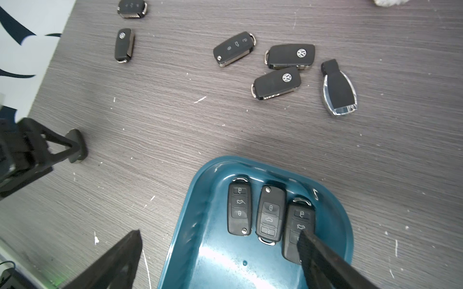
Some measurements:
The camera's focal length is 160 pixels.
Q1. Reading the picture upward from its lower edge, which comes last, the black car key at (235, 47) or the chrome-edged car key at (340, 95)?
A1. the black car key

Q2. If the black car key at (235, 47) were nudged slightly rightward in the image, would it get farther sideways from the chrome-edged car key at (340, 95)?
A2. no

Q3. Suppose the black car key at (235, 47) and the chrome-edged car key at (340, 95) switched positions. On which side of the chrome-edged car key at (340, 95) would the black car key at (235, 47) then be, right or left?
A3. right

